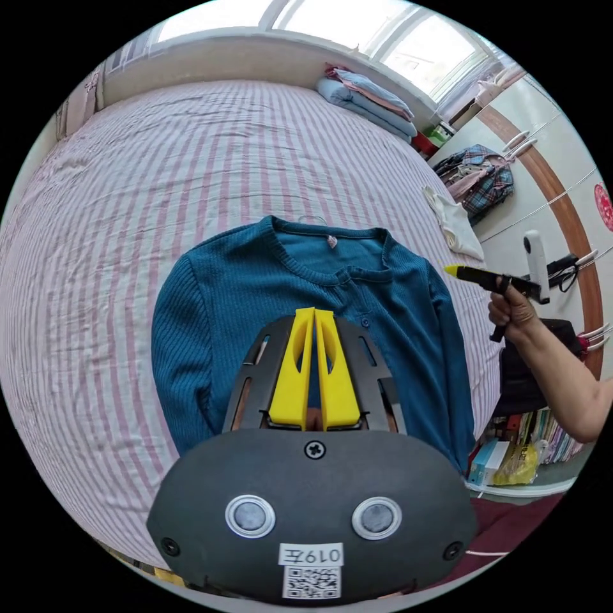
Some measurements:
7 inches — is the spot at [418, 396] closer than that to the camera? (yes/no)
no
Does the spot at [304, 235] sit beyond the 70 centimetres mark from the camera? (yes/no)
no
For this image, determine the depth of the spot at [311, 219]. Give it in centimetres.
36.2 centimetres
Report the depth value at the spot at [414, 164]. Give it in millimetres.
729 millimetres
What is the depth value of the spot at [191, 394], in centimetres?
18.0 centimetres
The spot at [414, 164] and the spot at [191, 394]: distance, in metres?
1.340 metres
